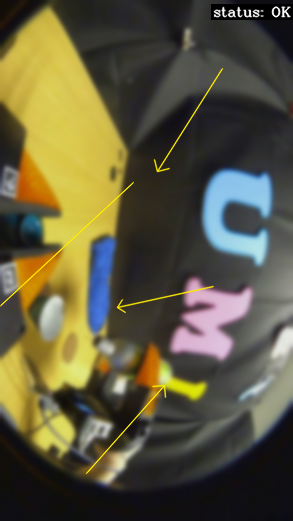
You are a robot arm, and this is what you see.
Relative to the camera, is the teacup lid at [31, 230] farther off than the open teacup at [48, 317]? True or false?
False.
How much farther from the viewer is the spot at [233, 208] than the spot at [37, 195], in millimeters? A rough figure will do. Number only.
416
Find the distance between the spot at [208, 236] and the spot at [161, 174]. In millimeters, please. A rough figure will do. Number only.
292
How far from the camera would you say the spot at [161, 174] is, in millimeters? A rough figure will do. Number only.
562
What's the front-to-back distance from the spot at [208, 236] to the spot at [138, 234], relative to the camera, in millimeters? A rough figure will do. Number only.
83
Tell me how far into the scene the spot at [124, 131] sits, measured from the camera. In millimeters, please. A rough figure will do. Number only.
529
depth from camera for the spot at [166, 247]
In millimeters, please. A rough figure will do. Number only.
610
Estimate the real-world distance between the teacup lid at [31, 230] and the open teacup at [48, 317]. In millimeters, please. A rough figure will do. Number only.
199
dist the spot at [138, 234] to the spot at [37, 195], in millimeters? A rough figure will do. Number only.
555
